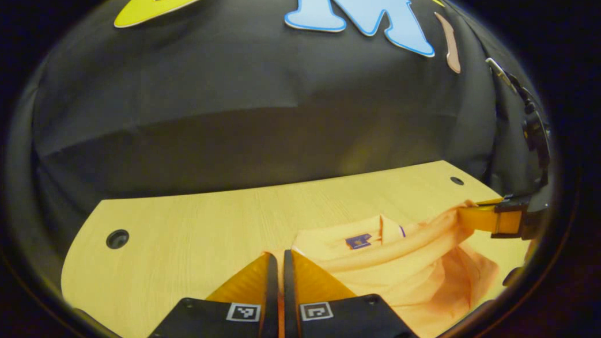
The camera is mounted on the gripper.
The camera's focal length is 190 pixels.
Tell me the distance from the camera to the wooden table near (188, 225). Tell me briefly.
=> Somewhere near 250 millimeters.
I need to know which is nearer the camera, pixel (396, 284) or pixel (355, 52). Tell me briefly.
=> The nearer one is pixel (396, 284).
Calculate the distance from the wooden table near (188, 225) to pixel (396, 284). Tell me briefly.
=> They're about 325 millimeters apart.
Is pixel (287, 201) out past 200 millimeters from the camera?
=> Yes.
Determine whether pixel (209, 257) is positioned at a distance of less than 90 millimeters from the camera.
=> No.
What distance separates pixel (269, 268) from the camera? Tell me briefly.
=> It's about 108 millimeters away.
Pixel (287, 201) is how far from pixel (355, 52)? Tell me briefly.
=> Approximately 375 millimeters.
